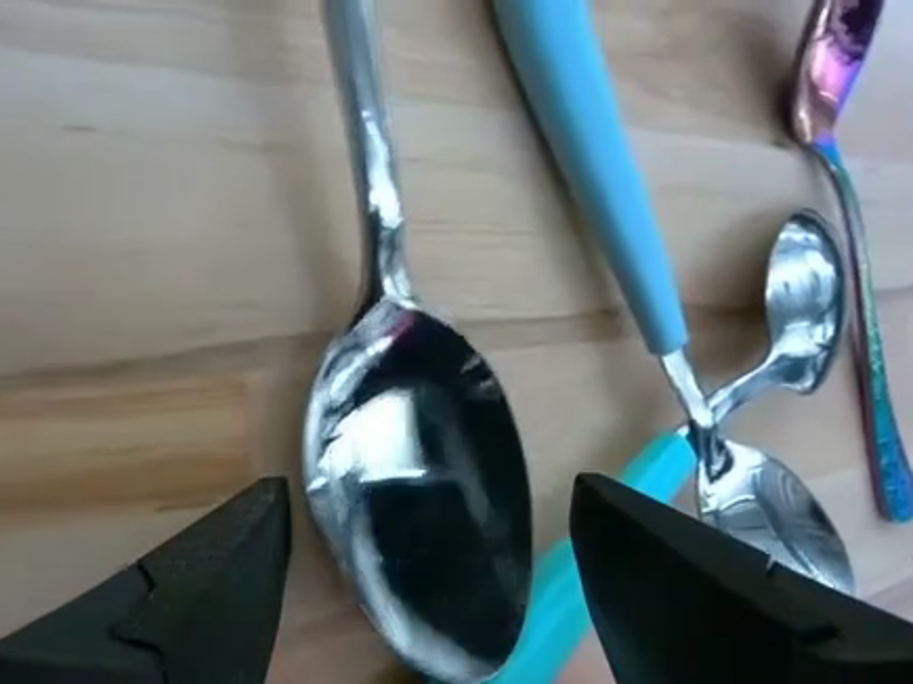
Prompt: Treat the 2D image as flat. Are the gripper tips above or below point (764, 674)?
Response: above

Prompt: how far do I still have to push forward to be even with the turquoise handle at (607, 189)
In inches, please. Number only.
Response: 1.3

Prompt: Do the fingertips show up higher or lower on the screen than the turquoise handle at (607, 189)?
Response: lower

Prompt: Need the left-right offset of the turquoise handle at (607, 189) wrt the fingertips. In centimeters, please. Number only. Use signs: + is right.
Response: 3.4

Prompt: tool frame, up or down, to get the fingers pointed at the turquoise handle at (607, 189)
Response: up

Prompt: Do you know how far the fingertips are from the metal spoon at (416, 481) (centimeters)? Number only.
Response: 0.7

